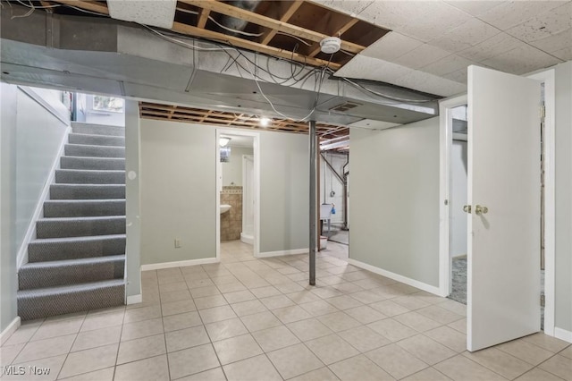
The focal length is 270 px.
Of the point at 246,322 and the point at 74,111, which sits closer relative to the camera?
the point at 246,322

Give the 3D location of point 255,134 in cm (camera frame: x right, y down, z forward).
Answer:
(-56, -102, 497)

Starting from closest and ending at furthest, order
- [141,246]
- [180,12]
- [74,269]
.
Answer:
[180,12]
[74,269]
[141,246]

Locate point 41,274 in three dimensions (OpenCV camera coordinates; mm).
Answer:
(-2485, 850, 2773)

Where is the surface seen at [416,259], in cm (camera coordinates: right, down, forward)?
(169, 89, 352)

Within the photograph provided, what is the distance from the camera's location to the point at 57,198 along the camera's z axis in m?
3.57

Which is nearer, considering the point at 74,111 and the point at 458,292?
the point at 458,292

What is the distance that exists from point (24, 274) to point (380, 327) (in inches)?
137

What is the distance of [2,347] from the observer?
2.12 metres

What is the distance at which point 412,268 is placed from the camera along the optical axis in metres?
3.57

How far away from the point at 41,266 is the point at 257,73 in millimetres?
2904

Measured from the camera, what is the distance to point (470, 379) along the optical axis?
1.80 metres

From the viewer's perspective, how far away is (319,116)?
3.41 meters

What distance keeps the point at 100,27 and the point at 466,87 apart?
330cm

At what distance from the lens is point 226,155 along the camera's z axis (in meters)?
6.38

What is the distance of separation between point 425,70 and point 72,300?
4085 millimetres

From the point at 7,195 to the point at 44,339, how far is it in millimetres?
1260

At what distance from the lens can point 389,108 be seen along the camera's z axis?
2977 millimetres

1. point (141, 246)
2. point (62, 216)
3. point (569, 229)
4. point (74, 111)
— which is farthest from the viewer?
point (74, 111)

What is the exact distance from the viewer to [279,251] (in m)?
5.16

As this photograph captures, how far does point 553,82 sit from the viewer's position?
2383 millimetres

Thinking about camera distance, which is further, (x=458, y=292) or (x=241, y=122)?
(x=241, y=122)

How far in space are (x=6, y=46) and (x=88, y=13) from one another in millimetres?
526
